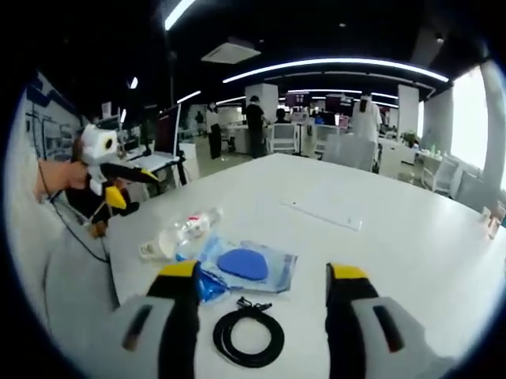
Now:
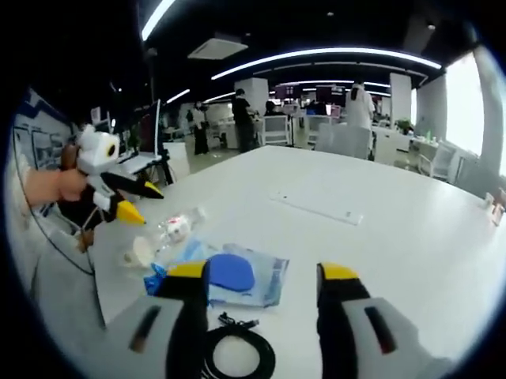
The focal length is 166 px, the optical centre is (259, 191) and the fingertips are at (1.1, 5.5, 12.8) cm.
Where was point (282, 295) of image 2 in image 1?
[292, 284]
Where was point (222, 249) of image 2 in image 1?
[239, 244]
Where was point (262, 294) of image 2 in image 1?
[275, 282]
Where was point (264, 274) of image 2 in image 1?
[276, 266]
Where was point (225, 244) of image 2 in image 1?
[242, 241]
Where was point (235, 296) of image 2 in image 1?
[251, 283]
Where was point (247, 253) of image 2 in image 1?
[262, 248]
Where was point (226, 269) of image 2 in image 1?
[242, 262]
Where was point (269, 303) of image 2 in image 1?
[282, 289]
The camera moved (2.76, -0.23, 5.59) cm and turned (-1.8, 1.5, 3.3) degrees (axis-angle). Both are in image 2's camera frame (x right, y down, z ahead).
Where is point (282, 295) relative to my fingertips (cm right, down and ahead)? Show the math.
In image 1: (292, 284)
Lens distortion: too large to triangulate
Depth ≈ 23.3 cm
Right of the camera ≈ 3.8 cm
Down from the camera ≈ 17.1 cm
From the fingertips = (right, down, depth) - fingertips = (3.8, 17.1, 23.3) - (1.1, 5.5, 12.8) = (2.7, 11.6, 10.5) cm
Between the fingers? no
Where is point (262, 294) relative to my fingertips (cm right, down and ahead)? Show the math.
In image 1: (275, 282)
Lens distortion: too large to triangulate
Depth ≈ 22.8 cm
Right of the camera ≈ 0.5 cm
Down from the camera ≈ 16.3 cm
From the fingertips = (right, down, depth) - fingertips = (0.5, 16.3, 22.8) - (1.1, 5.5, 12.8) = (-0.6, 10.8, 10.0) cm
Between the fingers? no
